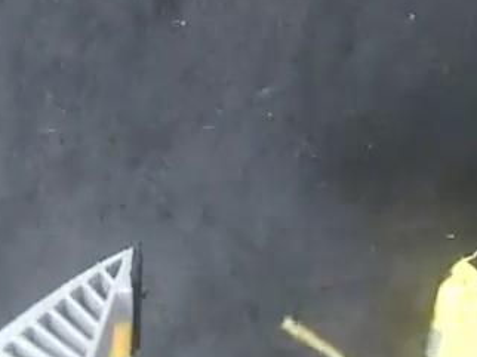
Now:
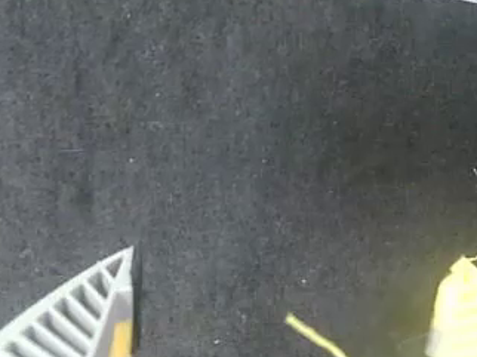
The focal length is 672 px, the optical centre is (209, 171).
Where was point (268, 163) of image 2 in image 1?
out of view
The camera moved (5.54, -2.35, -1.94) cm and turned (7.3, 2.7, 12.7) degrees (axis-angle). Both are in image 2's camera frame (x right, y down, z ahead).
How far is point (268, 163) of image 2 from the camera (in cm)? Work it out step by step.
Same point in image 1: out of view, so can't triangulate
Depth by eye ≈ 18.9 cm
